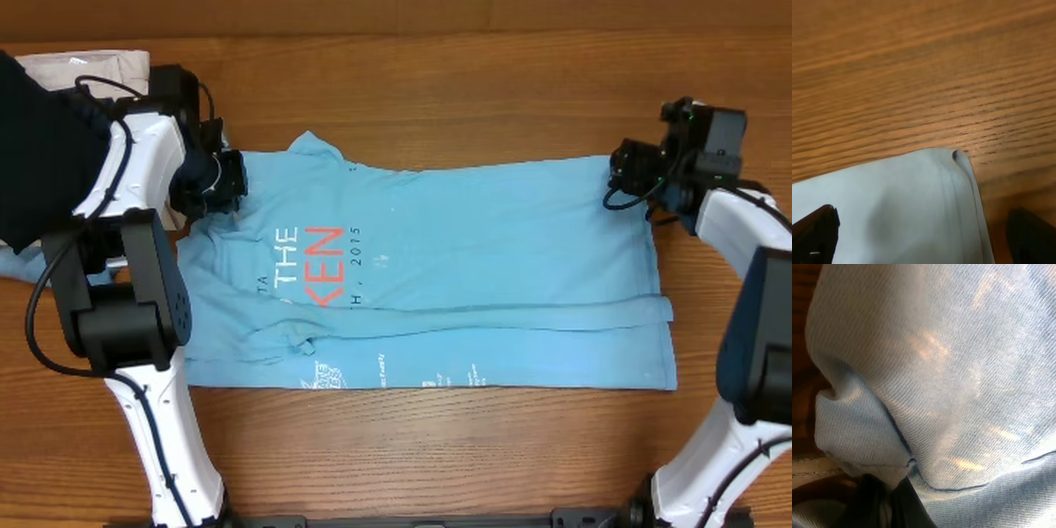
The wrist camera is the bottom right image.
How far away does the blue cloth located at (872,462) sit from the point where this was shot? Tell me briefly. The camera is 87 mm from the blue cloth located at (872,462).
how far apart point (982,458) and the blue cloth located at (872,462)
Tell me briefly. approx 45 mm
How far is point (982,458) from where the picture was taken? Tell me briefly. The depth is 101 mm.
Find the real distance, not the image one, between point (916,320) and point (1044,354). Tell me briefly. About 49 mm apart.
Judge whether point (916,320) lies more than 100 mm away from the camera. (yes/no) No.
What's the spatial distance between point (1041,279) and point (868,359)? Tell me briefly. Estimated: 63 mm.
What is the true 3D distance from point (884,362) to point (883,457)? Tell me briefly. Approximately 37 mm.
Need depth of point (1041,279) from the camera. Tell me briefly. It's 84 mm away.
